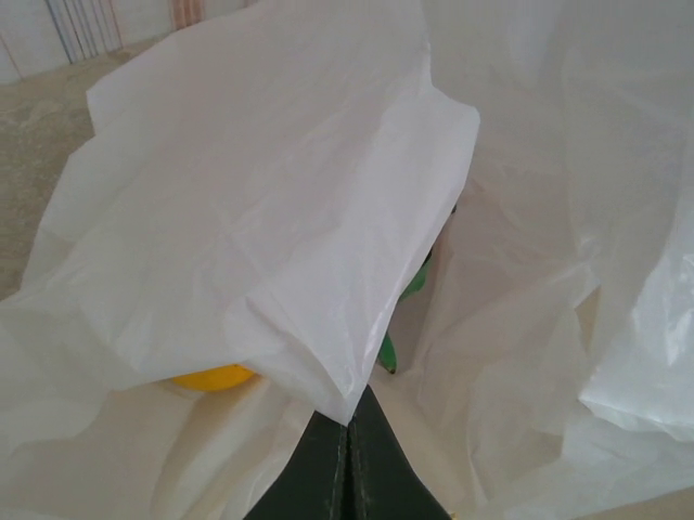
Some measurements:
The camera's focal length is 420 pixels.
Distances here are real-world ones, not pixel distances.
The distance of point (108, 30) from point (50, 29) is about 5.5 cm.
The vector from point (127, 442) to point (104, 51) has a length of 39.8 cm.
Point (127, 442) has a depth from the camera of 26.4 cm.
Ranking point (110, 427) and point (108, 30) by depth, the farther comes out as point (108, 30).
